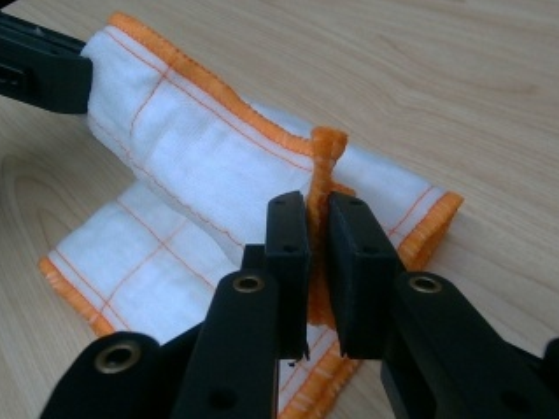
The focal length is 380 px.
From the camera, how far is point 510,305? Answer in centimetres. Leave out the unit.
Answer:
14.1
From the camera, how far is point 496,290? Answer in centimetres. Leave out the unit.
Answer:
14.5
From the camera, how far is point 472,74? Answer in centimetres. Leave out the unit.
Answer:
21.2
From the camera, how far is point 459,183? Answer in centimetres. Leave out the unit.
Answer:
17.4
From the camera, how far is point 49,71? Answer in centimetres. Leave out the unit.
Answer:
13.6
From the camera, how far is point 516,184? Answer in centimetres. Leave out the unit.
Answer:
16.8
